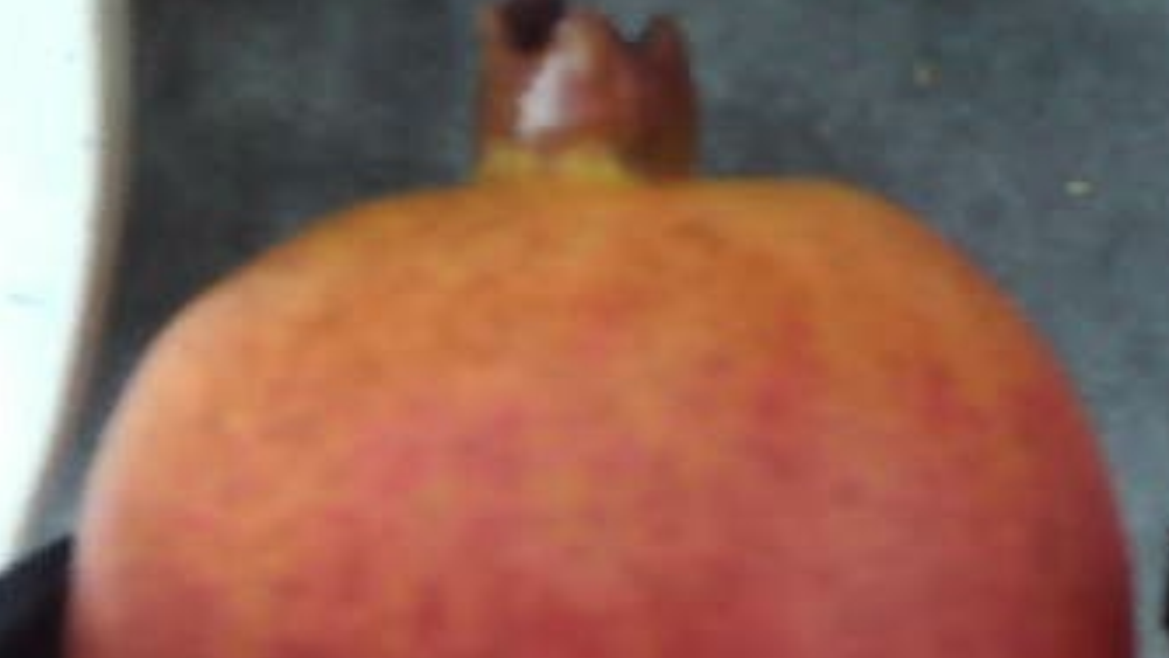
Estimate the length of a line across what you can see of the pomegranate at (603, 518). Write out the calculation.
Real size ≈ 6.4 cm
Opposite edges: (82, 518), (1118, 518)
Size in pixels = 1118 − 82 = 1036 px
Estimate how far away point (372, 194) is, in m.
0.154
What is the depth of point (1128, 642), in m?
0.100
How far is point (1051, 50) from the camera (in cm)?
14.0
